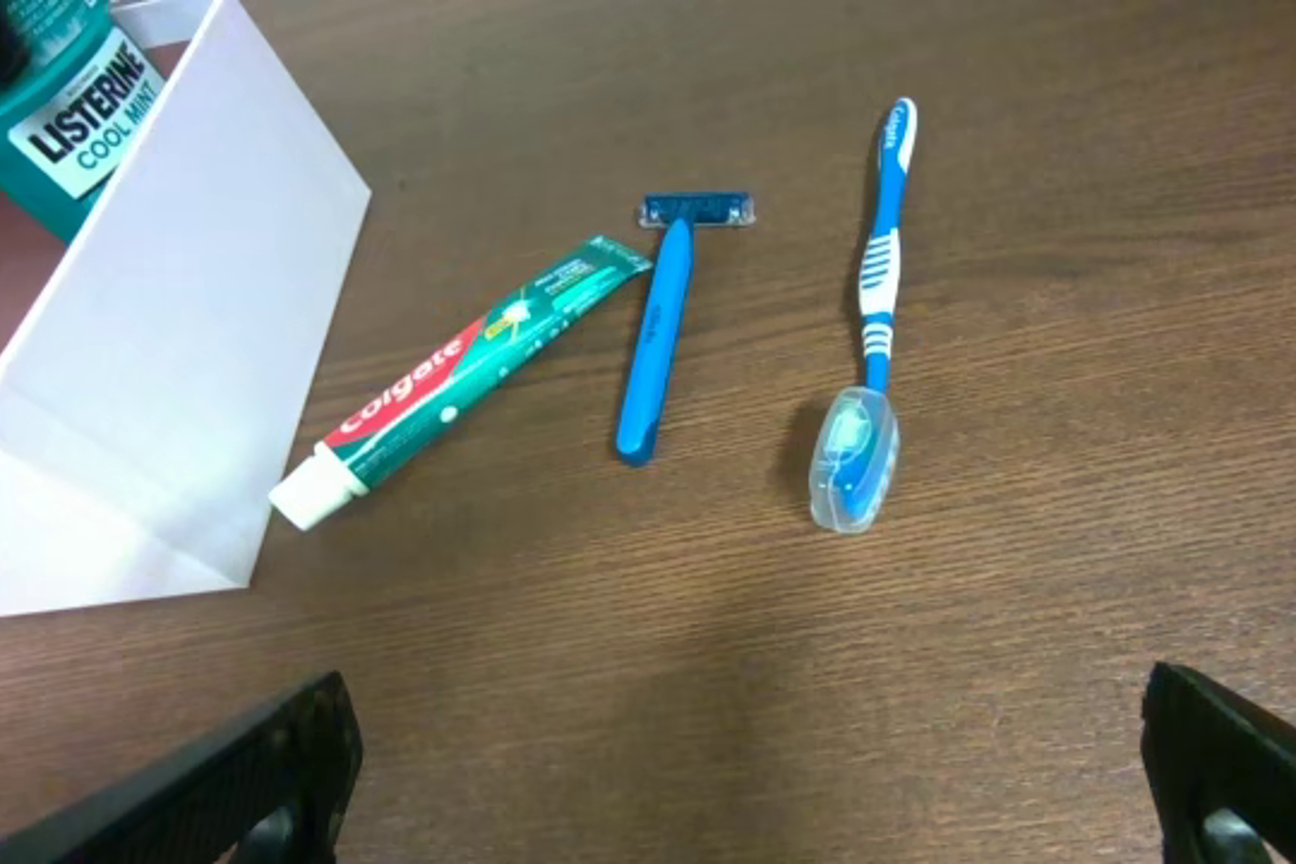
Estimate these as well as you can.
Query: Does the width of the toothpaste exceed 50 mm?
Result: no
Query: how big is the toothpaste lengthwise
Give it in millimetres.
Result: approx. 142 mm
Query: Please report the distance between the lens and the blue-and-white toothbrush seen at (850, 459). Give it in millimetres.
Result: approx. 207 mm
